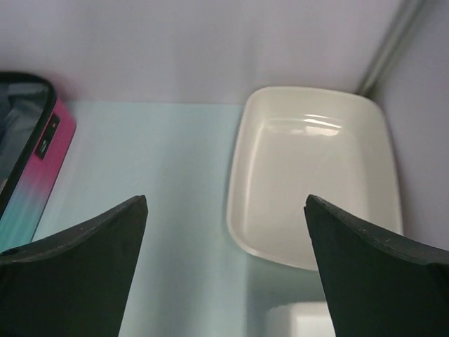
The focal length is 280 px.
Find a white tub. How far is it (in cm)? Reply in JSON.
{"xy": [316, 168], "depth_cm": 58.7}
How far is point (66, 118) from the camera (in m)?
0.589
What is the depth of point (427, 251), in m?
0.072
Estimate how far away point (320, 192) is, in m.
0.562
